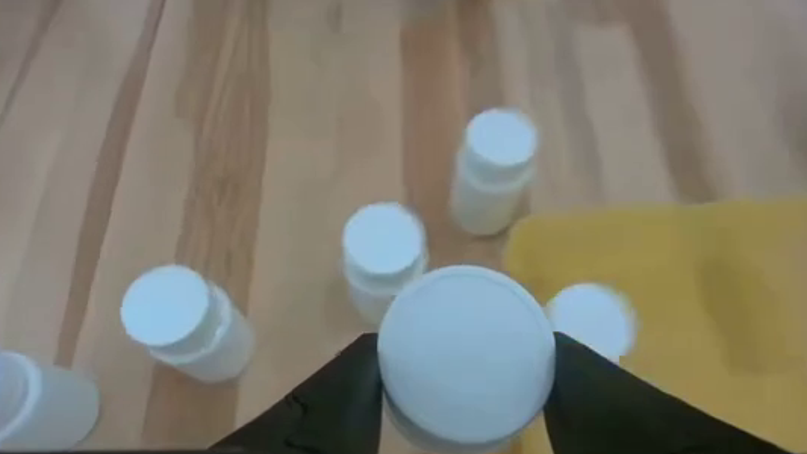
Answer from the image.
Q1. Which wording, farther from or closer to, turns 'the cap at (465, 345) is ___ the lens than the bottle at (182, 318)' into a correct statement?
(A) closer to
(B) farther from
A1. (A)

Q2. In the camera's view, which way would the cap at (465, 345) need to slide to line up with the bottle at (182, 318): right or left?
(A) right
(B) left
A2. (B)

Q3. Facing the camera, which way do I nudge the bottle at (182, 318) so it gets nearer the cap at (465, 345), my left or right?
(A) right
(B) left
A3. (B)

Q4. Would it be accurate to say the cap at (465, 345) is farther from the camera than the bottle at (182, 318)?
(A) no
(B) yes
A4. (A)

